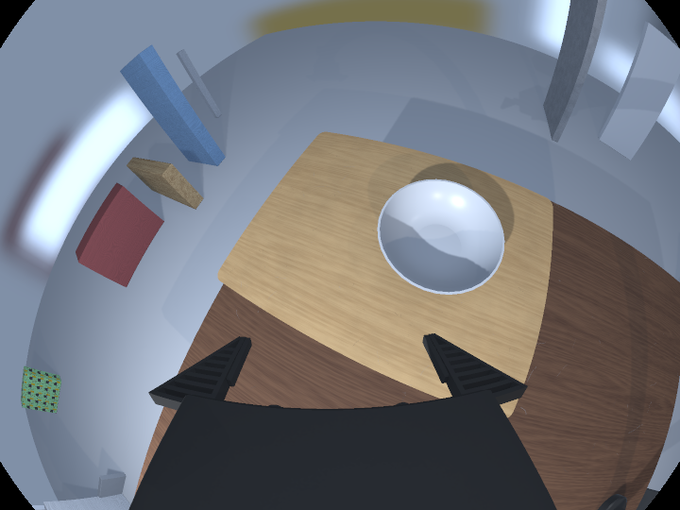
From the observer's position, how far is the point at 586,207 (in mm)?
932

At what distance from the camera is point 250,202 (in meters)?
1.354

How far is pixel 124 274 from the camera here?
4.151ft

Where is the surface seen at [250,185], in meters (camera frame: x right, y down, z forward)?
(-0.551, -0.429, 1.420)

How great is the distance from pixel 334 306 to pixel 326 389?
0.109 meters

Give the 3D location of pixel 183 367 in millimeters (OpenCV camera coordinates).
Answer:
(-254, 183, 317)

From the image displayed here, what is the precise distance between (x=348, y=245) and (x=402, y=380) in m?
0.198

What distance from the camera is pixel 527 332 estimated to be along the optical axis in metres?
0.251

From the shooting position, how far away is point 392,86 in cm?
167.8

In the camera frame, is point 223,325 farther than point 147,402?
No

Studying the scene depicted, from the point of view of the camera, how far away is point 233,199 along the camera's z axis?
139.8 cm

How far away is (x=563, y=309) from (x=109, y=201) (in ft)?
6.632

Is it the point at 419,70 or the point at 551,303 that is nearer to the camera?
the point at 551,303

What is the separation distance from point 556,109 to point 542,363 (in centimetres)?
195.7

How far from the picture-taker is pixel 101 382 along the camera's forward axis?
1.012 m

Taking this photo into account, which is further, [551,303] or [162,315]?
[162,315]

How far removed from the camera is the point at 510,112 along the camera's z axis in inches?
53.27
